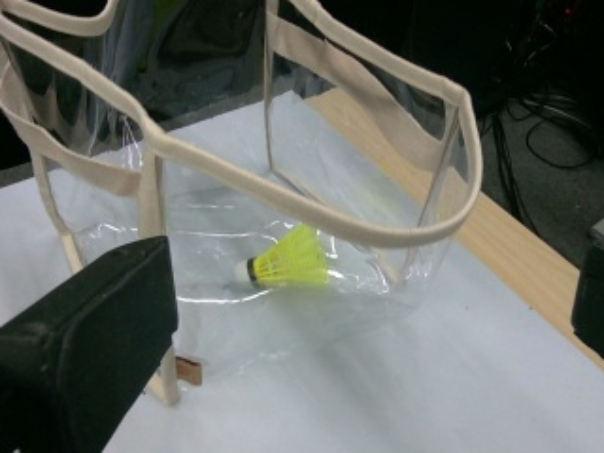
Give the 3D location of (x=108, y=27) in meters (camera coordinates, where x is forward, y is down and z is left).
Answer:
(0.269, -0.126, 0.121)

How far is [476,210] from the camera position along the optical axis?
45.5 cm

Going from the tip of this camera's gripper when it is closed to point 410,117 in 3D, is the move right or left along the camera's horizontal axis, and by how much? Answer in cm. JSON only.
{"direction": "right", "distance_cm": 4.9}

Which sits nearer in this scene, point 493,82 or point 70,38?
point 70,38

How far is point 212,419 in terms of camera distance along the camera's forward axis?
30.2 cm

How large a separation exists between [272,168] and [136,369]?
39.6 cm

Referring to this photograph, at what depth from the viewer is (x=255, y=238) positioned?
398 millimetres

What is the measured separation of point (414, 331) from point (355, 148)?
0.784 ft

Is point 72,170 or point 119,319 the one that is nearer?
point 119,319

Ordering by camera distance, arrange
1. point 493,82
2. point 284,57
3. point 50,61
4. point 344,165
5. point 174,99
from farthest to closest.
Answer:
1. point 493,82
2. point 344,165
3. point 174,99
4. point 284,57
5. point 50,61

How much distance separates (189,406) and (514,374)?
0.833 feet

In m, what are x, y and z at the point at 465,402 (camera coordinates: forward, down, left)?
(0.305, 0.136, -0.126)

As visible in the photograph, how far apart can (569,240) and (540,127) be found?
1.796 ft

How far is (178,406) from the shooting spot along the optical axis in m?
0.308

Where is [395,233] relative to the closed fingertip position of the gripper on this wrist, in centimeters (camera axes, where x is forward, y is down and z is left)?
(3.6, -0.4, -1.5)

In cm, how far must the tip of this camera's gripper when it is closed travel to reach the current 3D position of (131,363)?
6.4

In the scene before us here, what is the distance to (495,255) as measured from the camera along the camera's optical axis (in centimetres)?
41.5

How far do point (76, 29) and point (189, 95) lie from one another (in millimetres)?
141

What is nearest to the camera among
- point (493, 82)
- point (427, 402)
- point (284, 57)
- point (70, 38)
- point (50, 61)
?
point (50, 61)

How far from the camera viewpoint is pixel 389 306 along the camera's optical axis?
0.357 m

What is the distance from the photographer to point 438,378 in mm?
317

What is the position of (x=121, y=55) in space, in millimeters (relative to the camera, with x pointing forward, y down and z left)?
(324, -130, 136)

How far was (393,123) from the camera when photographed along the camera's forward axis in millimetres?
267

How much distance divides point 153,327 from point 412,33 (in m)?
1.624

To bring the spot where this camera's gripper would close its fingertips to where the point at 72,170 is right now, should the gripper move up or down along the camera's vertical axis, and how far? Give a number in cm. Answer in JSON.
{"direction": "up", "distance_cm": 3.7}

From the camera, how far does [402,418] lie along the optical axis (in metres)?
0.299

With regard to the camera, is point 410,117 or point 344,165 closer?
point 410,117
